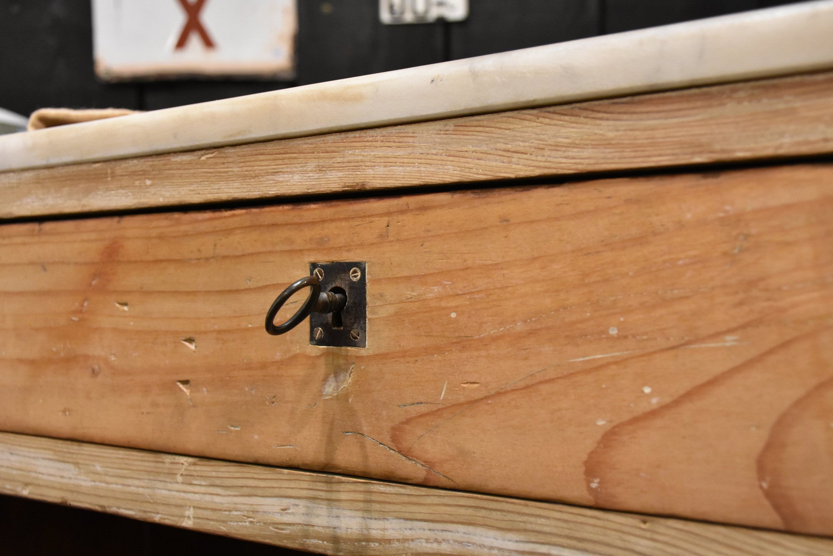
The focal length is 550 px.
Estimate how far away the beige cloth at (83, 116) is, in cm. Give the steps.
Opposite edges: (27, 129), (140, 111)
True span: about 8.8 cm
Apparent span = sqrt((140 - 27)^2 + (129 - 111)^2) = 114 px
Depth = focal length * true span / apparent span = 550 * 8.8 / 114 = 42.5 cm
